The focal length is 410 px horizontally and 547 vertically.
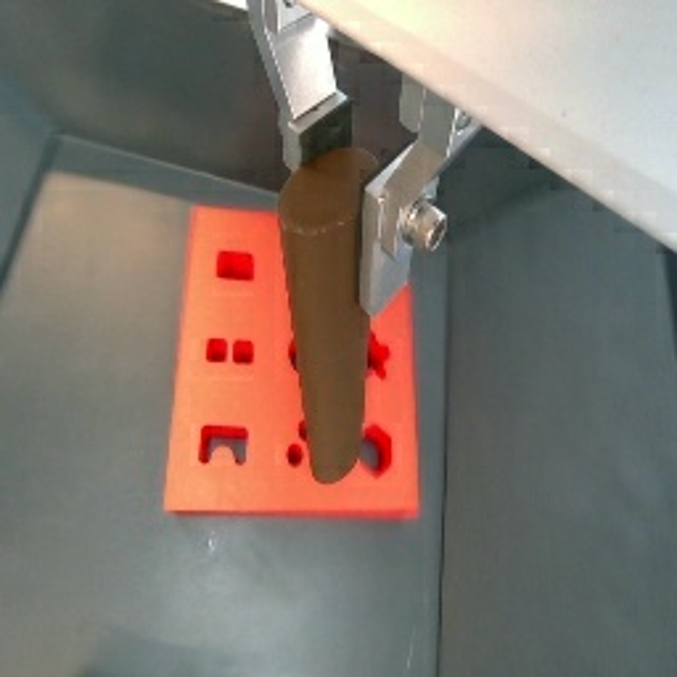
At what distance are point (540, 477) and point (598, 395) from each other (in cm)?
7.6

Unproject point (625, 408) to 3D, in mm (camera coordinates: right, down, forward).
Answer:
(255, 46, 354)

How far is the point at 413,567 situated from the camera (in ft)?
1.38

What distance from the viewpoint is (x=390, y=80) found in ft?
1.34

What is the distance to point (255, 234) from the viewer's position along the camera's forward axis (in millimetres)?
434

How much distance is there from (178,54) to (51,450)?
1.046 feet

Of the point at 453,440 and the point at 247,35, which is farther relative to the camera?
the point at 453,440

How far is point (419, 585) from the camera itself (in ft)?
1.36

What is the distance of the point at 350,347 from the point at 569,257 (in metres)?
0.36

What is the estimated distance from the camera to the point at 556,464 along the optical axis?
1.235ft

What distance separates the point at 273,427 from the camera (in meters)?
0.38

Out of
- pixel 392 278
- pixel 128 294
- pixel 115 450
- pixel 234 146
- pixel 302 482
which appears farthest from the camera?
pixel 234 146

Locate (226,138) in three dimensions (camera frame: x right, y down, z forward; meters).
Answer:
(-0.120, -0.171, 0.469)

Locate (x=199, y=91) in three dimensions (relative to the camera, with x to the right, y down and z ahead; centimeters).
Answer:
(-13.9, -19.7, 43.5)

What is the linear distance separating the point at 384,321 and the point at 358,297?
0.29 metres

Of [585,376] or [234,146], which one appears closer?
[585,376]

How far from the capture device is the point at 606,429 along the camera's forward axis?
35.9 cm

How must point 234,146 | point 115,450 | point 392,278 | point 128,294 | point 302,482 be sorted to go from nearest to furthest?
point 392,278 < point 302,482 < point 115,450 < point 128,294 < point 234,146

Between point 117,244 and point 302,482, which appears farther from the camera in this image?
point 117,244

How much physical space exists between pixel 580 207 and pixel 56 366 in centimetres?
55.4

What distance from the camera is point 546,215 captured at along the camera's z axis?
0.45m

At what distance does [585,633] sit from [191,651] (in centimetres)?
33.5

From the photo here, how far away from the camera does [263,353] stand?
401mm
